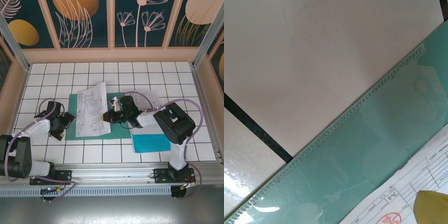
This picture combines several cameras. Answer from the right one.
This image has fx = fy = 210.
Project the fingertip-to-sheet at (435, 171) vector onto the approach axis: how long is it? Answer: The axial distance from the jaws to the sheet at (435, 171) is 42 millimetres.
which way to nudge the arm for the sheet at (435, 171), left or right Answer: Aligning the TCP with the sheet at (435, 171) requires a shift to the right.
